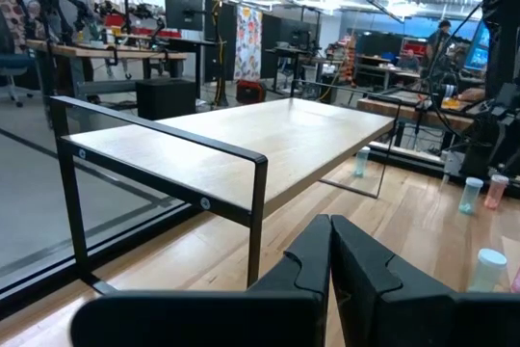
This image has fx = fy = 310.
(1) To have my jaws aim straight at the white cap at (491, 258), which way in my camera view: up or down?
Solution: Down.
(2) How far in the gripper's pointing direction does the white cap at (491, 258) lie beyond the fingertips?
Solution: 17.0 cm.
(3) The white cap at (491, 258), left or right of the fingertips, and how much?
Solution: Right 17.6 cm.
